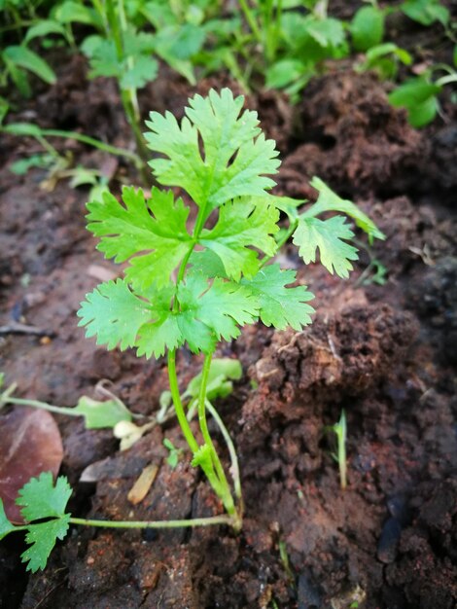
(1) please estimate depth for the coriander plant located at column 210, row 252
Use inches.
Solution: 5.5
(2) Measure how much further back the small sprout located at column 340, row 447 is relative to the green leaflet located at column 220, row 152. Use inches.
Solution: 1.5
(3) How far does the small rock located at column 389, row 541 lie from the point of view of this shot (inches)?
Solution: 6.3
(4) depth from camera for the surface at column 373, row 96
Use inches.
Solution: 9.0
(5) Which sits in front relative to the camera, the green stem located at column 208, row 439 or the surface at column 368, row 464?
Solution: green stem located at column 208, row 439
(6) Pick the farther one: the thin plant stem located at column 154, row 522 or the surface at column 379, row 163.
Solution: surface at column 379, row 163
(7) the surface at column 171, row 333 further than 2 inches from cam
Yes or no?
Solution: yes
